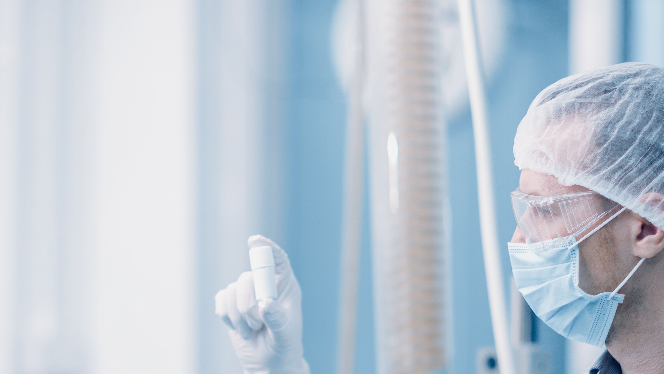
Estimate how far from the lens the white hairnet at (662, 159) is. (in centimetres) About 151.4 centimetres.
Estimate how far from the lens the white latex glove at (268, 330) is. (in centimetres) About 168.7 centimetres.
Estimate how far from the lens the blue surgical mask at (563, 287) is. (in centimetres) About 154.5 centimetres.
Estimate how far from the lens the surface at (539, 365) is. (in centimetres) About 191.3 centimetres.
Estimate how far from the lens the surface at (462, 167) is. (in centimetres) About 227.9 centimetres.
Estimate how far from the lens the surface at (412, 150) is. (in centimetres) About 180.5 centimetres.
